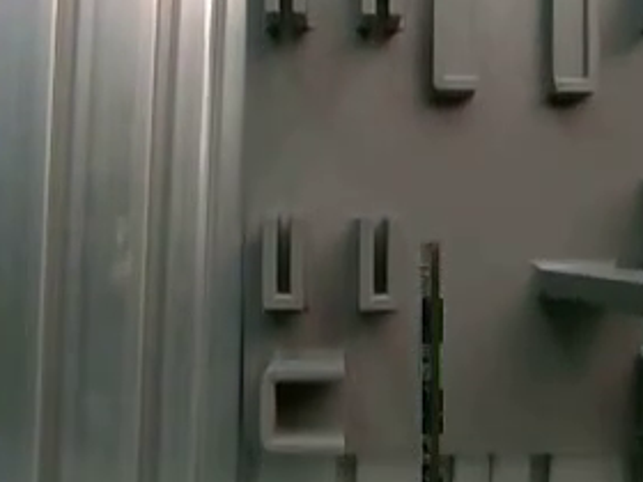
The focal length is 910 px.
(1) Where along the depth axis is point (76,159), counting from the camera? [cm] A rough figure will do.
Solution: Approx. 37 cm
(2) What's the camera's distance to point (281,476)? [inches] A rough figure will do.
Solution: Approx. 14 in
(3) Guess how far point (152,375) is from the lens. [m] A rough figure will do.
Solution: Approx. 0.37 m
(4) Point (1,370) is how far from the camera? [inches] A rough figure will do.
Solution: Approx. 14 in
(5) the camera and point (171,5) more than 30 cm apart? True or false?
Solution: True
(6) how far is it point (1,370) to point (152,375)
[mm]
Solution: Approx. 60 mm
